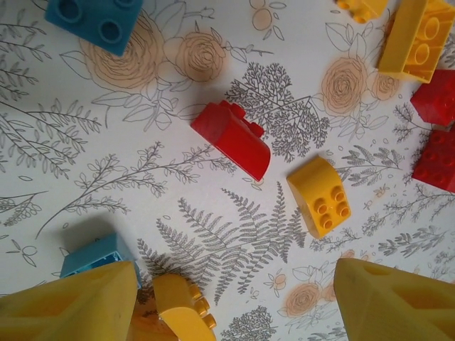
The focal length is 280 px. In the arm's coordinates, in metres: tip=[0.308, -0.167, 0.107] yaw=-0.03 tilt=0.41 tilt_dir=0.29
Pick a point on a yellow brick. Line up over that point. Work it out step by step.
Yellow brick: at (320, 195)
Going straight down, the gripper lands at: (177, 182)
Gap right in the picture ~ 0.098 m
Gap up in the picture ~ -0.018 m
Picture right, in the arm's axes = (cos(yaw), sin(yaw)) = (cos(-0.03), sin(-0.03)) = (1.000, -0.030)
Picture up, in the arm's axes = (-sin(yaw), cos(yaw)) = (0.030, 1.000)
Move = gap right * picture right + gap up * picture up = 0.098 * (1.000, -0.030) + (-0.018) * (0.030, 1.000) = (0.097, -0.021) m
New position = tip + move = (0.308, -0.167) + (0.097, -0.021) = (0.405, -0.188) m
Length of the move = sqrt(0.097**2 + (-0.021)**2) = 0.099 m
Already lined up (within 0.02 m)? 0.099 >= 0.02, so no
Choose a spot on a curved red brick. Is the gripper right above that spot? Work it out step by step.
Curved red brick: at (231, 138)
Going straight down, the gripper lands at: (177, 182)
Gap right in the picture ~ 0.019 m
Gap up in the picture ~ 0.036 m
Picture right, in the arm's axes = (cos(yaw), sin(yaw)) = (cos(-0.03), sin(-0.03)) = (1.000, -0.030)
Picture up, in the arm's axes = (-sin(yaw), cos(yaw)) = (0.030, 1.000)
Move = gap right * picture right + gap up * picture up = 0.019 * (1.000, -0.030) + 0.036 * (0.030, 1.000) = (0.020, 0.035) m
New position = tip + move = (0.308, -0.167) + (0.020, 0.035) = (0.328, -0.132) m
Length of the move = sqrt(0.020**2 + 0.035**2) = 0.040 m
Lined up (within 0.02 m)? 0.040 >= 0.02, so no
